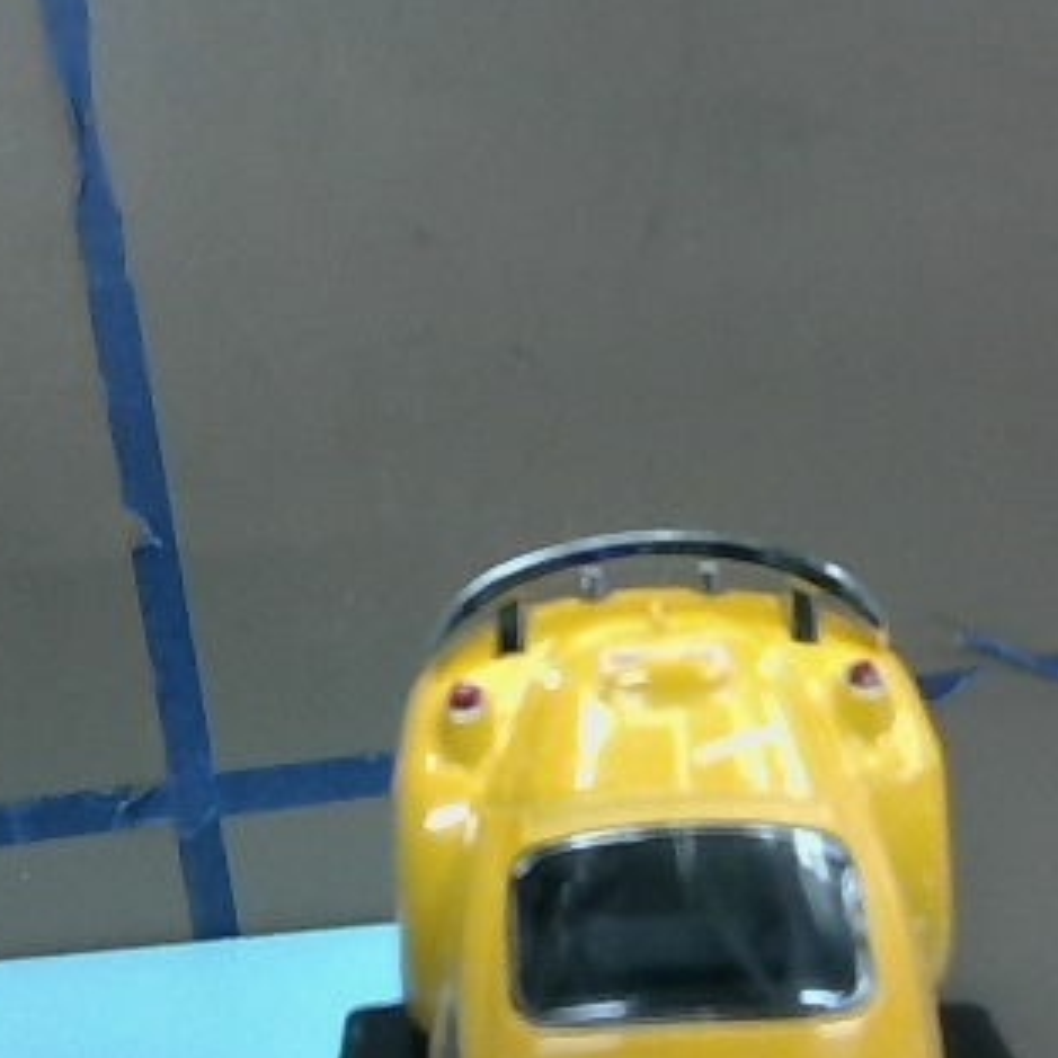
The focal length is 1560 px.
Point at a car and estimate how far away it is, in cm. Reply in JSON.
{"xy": [674, 809], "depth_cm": 11.9}
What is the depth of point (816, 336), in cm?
32.9
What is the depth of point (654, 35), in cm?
32.2
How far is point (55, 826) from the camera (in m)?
0.34
